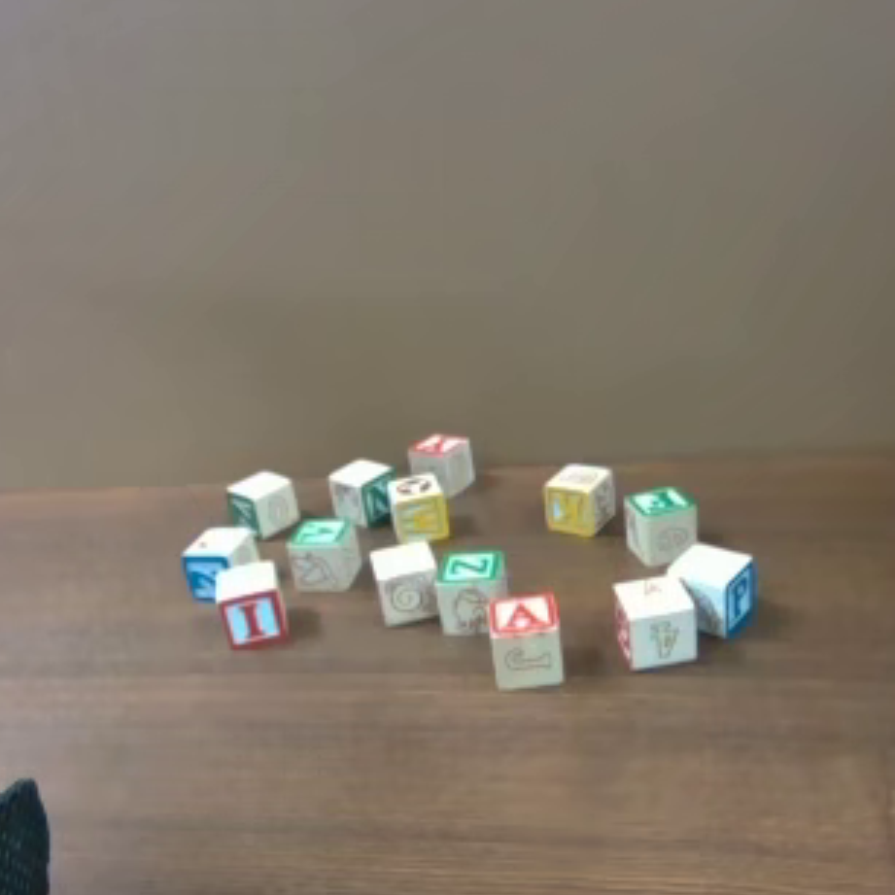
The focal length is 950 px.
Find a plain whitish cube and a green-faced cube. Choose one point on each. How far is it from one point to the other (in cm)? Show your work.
Plain whitish cube: pixel (660, 634), depth ≈ 41.6 cm
Green-faced cube: pixel (470, 581), depth ≈ 45.7 cm
Offset in the image plane ≈ 8.7 cm
Depth offset = 45.7 - 41.6 = 4.1 cm
Straight-line distance = √(offset in the image plane² + depth offset²) = √(8.7² + 4.1²) = 9.6 cm
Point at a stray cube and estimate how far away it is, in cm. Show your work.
Pixel: (718, 572)
Opposite edges: (698, 543), (743, 625)
Apparent span = √((743 - 698)² + (625 - 543)²) = 94 px
True span ≈ 4.4 cm
Distance = focal length · true span / apparent span = 950 · 4.4 / 94 = 44.5 cm
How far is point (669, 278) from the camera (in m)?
0.577
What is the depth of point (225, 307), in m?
0.624
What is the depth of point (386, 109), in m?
0.554
